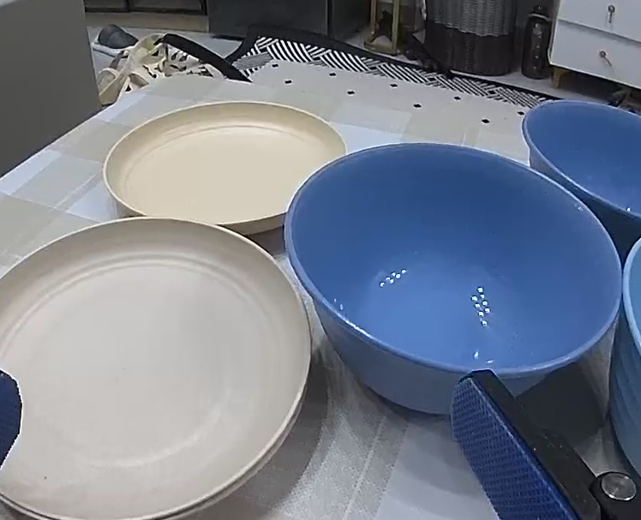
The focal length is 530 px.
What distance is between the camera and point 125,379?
0.264m

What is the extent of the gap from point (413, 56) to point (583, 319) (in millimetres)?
1651

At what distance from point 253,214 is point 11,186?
9.21 inches

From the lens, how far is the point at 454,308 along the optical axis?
295 mm

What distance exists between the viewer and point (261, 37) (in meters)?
1.748

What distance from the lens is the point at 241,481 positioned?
0.200 m

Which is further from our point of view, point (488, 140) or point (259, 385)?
point (488, 140)

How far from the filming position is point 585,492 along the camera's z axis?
2.84 inches

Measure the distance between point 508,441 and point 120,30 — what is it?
1.999 metres

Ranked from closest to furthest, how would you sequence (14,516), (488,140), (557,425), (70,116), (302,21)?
(14,516) < (557,425) < (488,140) < (70,116) < (302,21)

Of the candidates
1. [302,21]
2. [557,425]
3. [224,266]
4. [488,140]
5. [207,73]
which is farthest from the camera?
[302,21]

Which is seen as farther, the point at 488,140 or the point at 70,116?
the point at 70,116

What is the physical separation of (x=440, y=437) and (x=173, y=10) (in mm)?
2086

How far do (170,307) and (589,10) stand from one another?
1616 millimetres

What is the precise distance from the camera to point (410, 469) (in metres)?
0.241

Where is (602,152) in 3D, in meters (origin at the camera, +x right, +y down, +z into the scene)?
(0.236, -0.083, 0.381)

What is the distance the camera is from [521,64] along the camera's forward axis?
168.6 centimetres

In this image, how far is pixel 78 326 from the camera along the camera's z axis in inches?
11.25

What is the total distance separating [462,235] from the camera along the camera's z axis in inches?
12.19

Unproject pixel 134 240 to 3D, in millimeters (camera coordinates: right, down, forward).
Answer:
(-118, -12, 318)

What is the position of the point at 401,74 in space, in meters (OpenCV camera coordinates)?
(0.268, -0.575, 1.570)

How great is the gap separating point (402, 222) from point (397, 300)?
1.84 inches

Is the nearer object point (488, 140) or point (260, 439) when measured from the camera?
point (260, 439)
